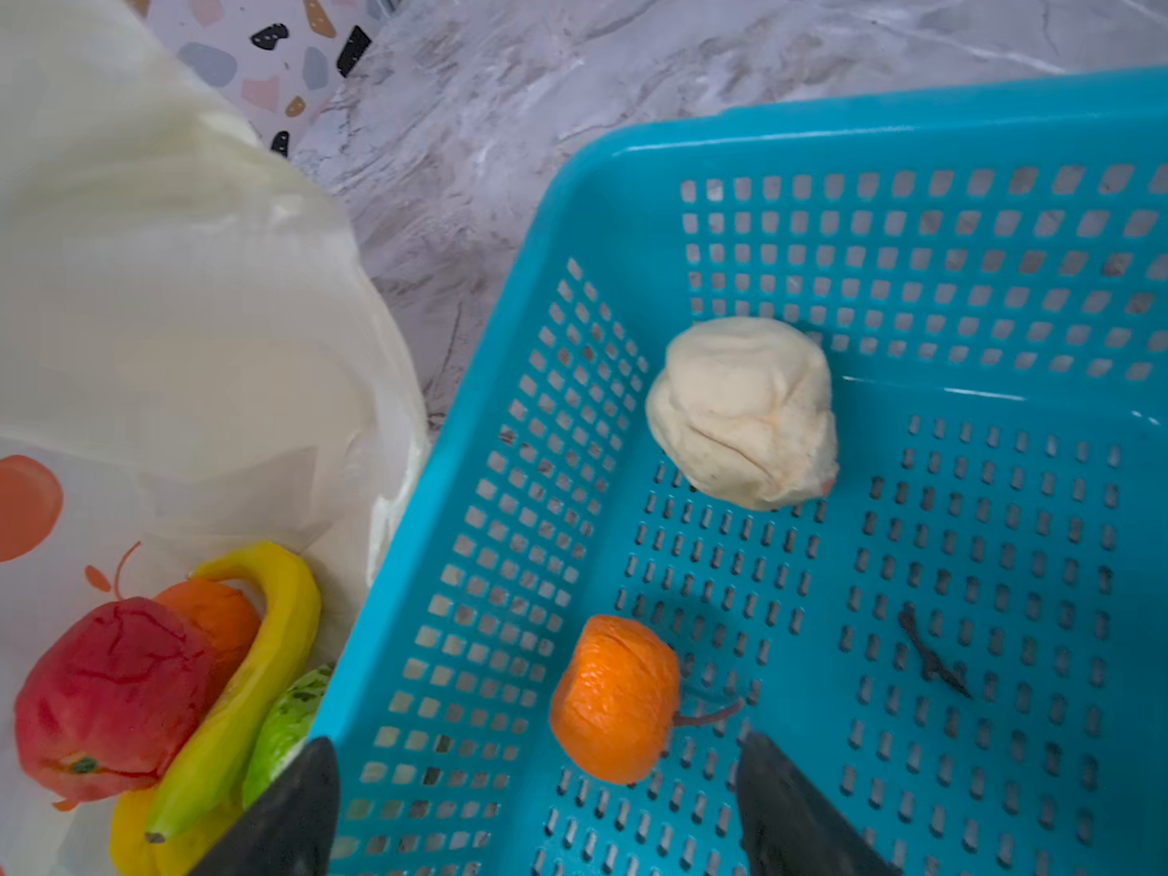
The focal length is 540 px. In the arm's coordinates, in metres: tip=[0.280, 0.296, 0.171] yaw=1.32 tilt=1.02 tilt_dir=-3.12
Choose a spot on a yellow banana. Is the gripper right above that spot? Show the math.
Yellow banana: pixel (205, 772)
Spot straight below the gripper: (679, 767)
Error right in the picture ~ -0.180 m
Error up in the picture ~ -0.001 m
Picture right, in the arm's axes = (cos(yaw), sin(yaw)) = (cos(1.32), sin(1.32)) = (0.248, 0.969)
Picture up, in the arm's axes = (-sin(yaw), cos(yaw)) = (-0.969, 0.248)
Move = error right * picture right + error up * picture up = -0.180 * (0.248, 0.969) + (-0.001) * (-0.969, 0.248) = (-0.044, -0.175) m
New position = tip + move = (0.280, 0.296) + (-0.044, -0.175) = (0.236, 0.121) m
Distance to move = sqrt((-0.044)**2 + (-0.175)**2) = 0.180 m
Lined up (within 0.02 m)? 0.180 >= 0.02, so no
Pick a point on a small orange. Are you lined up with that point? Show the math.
Small orange: pixel (210, 606)
Spot straight below the gripper: (679, 767)
Error right in the picture ~ -0.229 m
Error up in the picture ~ 0.072 m
Picture right, in the arm's axes = (cos(yaw), sin(yaw)) = (cos(1.32), sin(1.32)) = (0.248, 0.969)
Picture up, in the arm's axes = (-sin(yaw), cos(yaw)) = (-0.969, 0.248)
Move = error right * picture right + error up * picture up = -0.229 * (0.248, 0.969) + 0.072 * (-0.969, 0.248) = (-0.127, -0.204) m
New position = tip + move = (0.280, 0.296) + (-0.127, -0.204) = (0.153, 0.092) m
Distance to move = sqrt((-0.127)**2 + (-0.204)**2) = 0.240 m
Lined up (within 0.02 m)? 0.240 >= 0.02, so no
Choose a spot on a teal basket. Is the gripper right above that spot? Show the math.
Teal basket: pixel (1042, 252)
Spot straight below the gripper: (679, 767)
Error right in the picture ~ 0.149 m
Error up in the picture ~ 0.137 m
Picture right, in the arm's axes = (cos(yaw), sin(yaw)) = (cos(1.32), sin(1.32)) = (0.248, 0.969)
Picture up, in the arm's axes = (-sin(yaw), cos(yaw)) = (-0.969, 0.248)
Move = error right * picture right + error up * picture up = 0.149 * (0.248, 0.969) + 0.137 * (-0.969, 0.248) = (-0.096, 0.178) m
New position = tip + move = (0.280, 0.296) + (-0.096, 0.178) = (0.184, 0.474) m
Distance to move = sqrt((-0.096)**2 + 0.178**2) = 0.202 m
Lined up (within 0.02 m)? 0.202 >= 0.02, so no
